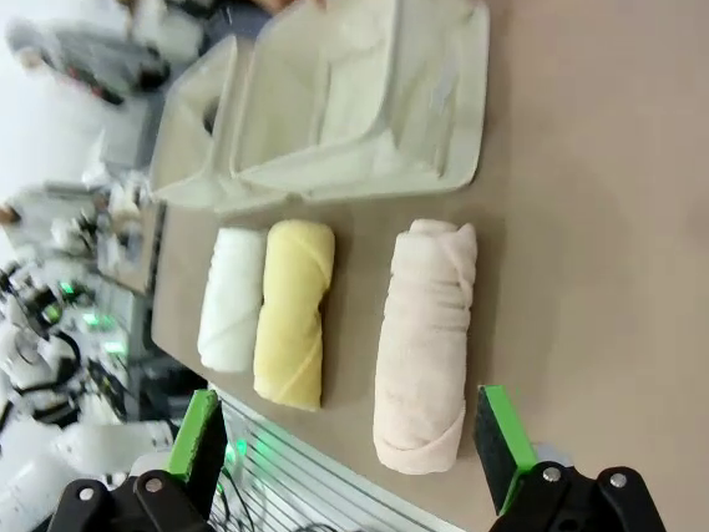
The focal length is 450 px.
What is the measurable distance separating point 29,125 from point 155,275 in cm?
347.1

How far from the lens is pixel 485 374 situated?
14.80 inches

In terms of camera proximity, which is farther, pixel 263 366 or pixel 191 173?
pixel 191 173

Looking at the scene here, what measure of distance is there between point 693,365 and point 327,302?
0.405 m

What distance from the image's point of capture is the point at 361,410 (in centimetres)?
47.9

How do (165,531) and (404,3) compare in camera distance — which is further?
(404,3)

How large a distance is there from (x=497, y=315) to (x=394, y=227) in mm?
158

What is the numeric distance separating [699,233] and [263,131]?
503mm

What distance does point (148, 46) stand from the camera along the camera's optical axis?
7.059 ft

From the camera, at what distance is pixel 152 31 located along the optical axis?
3.305 meters

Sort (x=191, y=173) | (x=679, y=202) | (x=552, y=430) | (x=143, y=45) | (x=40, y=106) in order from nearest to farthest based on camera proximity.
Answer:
(x=679, y=202) < (x=552, y=430) < (x=191, y=173) < (x=143, y=45) < (x=40, y=106)

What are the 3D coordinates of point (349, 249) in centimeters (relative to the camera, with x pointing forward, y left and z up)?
(53.0, 0.6, 1.9)

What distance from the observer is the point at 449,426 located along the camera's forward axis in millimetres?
352

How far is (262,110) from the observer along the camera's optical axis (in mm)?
564

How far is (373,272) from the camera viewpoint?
49.6cm

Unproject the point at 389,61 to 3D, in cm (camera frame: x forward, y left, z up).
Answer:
(32.4, -2.7, 15.8)

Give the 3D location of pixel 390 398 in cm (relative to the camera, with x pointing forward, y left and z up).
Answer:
(36.1, -3.0, -10.9)

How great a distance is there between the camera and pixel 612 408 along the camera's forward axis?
0.947 feet

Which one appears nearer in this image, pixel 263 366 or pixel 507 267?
pixel 507 267

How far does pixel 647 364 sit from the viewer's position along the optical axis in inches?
10.79

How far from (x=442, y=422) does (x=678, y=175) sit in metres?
0.271

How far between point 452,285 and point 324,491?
1.764 ft

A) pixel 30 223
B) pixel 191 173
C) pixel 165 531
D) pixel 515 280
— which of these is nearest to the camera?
pixel 165 531
